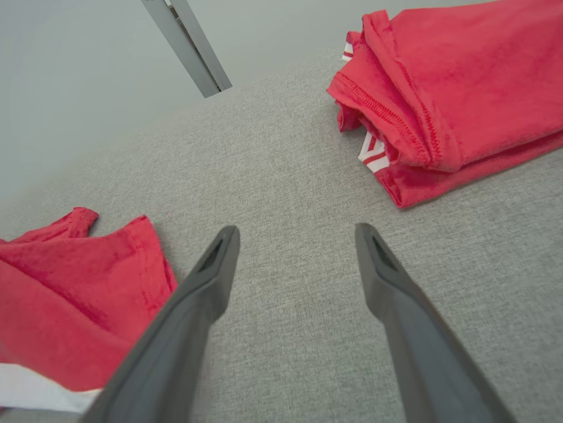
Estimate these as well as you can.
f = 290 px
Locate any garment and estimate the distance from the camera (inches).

(45,294), 7.6 in

